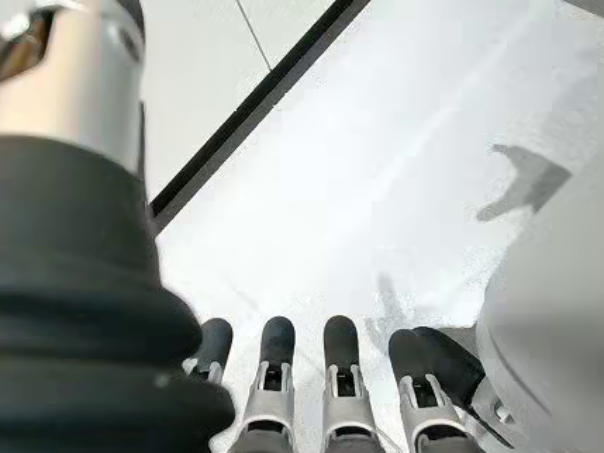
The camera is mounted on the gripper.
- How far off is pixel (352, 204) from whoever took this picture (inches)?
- The camera is 27.0 inches from pixel (352, 204).
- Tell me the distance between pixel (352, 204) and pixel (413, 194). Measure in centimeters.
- My estimate is 9.4 centimeters.
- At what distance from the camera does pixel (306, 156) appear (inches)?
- It's 28.7 inches away.
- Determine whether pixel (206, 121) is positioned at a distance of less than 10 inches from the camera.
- No
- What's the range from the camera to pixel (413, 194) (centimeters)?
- 64.4 centimeters or so.
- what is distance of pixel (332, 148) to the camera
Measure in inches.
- Estimated at 27.9 inches.
